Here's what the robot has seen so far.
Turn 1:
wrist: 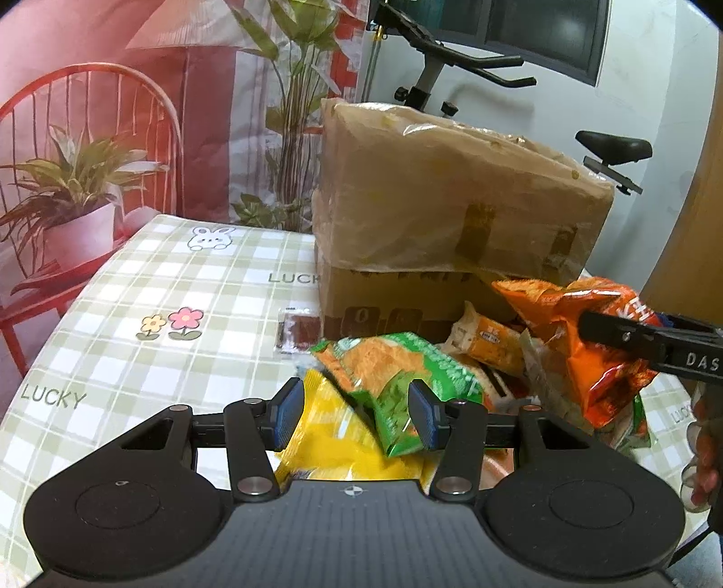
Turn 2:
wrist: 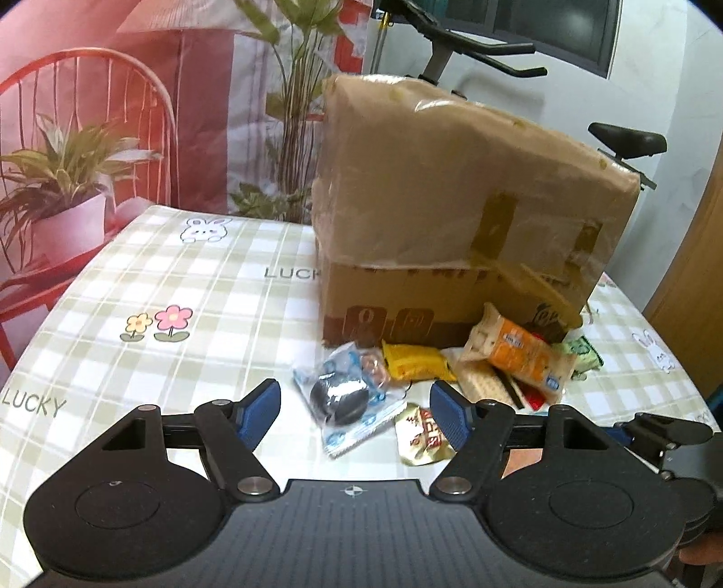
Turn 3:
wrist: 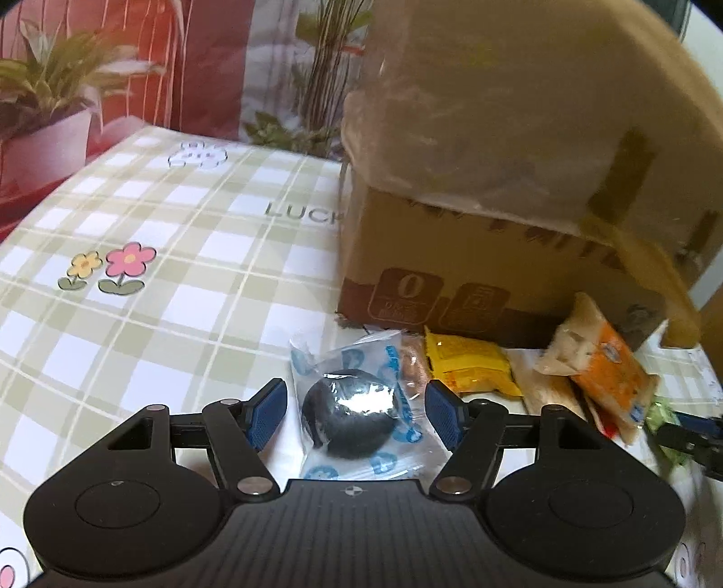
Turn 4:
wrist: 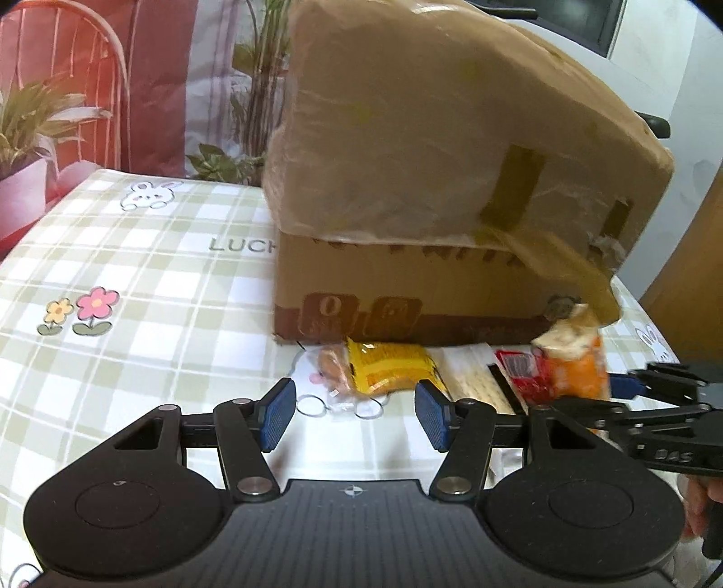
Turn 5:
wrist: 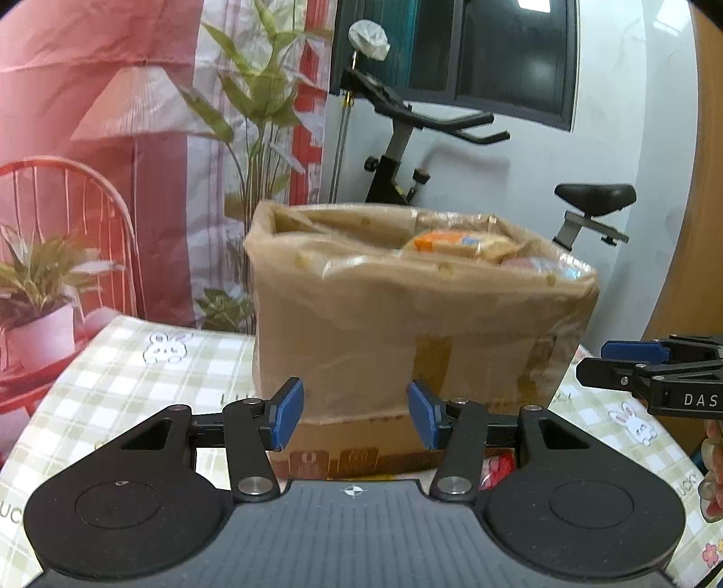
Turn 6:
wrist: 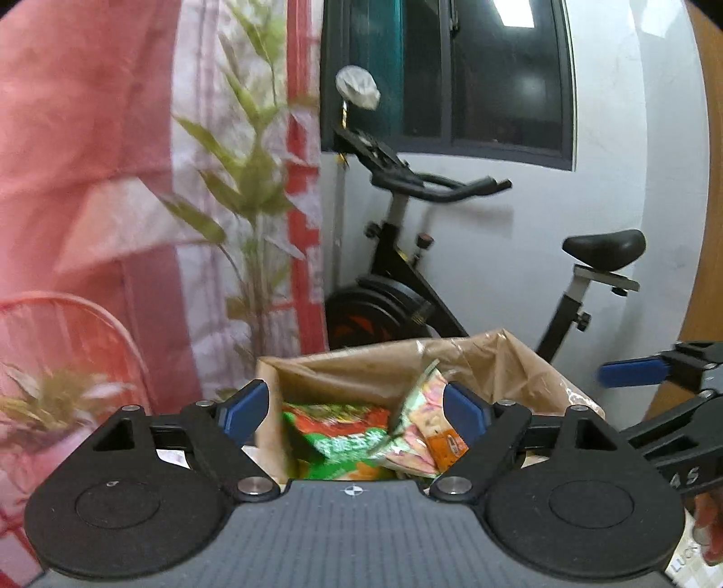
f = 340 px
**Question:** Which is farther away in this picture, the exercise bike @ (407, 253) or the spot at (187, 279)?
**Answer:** The exercise bike @ (407, 253).

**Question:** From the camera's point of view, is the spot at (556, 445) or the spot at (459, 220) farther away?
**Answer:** The spot at (459, 220).

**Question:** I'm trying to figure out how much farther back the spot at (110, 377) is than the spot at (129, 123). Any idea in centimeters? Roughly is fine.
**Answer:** 8 centimetres.

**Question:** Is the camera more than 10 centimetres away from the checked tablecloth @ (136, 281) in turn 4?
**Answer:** Yes.

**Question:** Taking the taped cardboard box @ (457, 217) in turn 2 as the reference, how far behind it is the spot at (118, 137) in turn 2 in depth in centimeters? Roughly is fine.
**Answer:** 15 centimetres.

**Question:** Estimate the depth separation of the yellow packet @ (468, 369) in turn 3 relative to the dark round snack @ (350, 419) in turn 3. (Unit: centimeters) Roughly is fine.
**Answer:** 4 centimetres.

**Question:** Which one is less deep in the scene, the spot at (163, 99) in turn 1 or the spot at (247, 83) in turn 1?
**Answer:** The spot at (163, 99) in turn 1.

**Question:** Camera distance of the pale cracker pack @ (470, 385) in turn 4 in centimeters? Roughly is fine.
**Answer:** 22 centimetres.

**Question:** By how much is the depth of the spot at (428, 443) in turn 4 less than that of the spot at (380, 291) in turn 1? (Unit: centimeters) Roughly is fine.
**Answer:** 11 centimetres.

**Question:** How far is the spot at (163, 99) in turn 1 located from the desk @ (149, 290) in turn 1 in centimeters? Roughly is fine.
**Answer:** 34 centimetres.

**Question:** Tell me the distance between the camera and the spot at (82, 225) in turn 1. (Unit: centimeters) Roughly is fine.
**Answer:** 41 centimetres.

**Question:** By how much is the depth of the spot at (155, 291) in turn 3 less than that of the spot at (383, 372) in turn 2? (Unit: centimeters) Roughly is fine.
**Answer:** 9 centimetres.

